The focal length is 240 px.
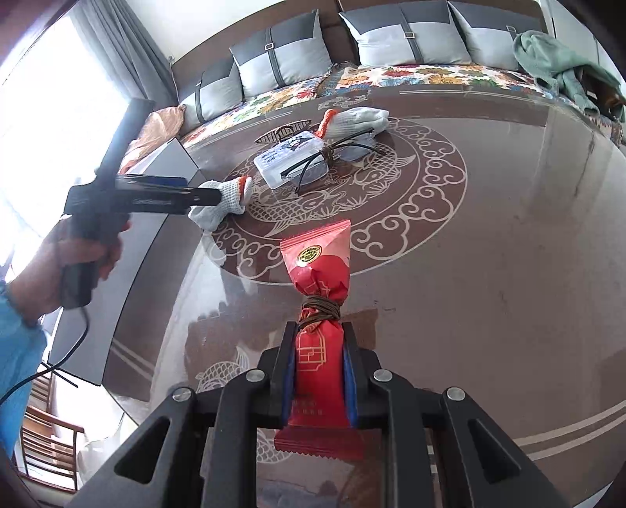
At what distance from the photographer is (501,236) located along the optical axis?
0.532 ft

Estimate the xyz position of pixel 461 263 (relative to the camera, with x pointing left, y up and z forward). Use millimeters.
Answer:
(-113, 4, 165)

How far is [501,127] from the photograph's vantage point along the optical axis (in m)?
0.239

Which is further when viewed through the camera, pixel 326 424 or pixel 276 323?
pixel 276 323

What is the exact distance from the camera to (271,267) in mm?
228

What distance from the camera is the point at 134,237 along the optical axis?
32.5 centimetres

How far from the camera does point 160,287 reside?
0.280 meters

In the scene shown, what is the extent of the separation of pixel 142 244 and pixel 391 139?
43.5 centimetres

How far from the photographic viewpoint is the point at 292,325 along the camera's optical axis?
0.117 metres

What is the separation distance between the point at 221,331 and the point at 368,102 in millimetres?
475

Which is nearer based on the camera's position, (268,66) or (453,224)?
(453,224)

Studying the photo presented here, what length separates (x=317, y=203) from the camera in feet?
0.846

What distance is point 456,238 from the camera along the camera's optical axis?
0.178m

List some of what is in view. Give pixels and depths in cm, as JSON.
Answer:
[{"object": "red packet", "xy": [319, 297], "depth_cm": 11.8}]

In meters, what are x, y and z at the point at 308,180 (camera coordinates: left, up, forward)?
(0.011, 0.110, 0.287)

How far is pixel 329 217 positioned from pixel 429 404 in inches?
7.91

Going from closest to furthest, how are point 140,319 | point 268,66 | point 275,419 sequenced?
1. point 275,419
2. point 140,319
3. point 268,66

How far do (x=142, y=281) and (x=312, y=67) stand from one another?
49.65 inches
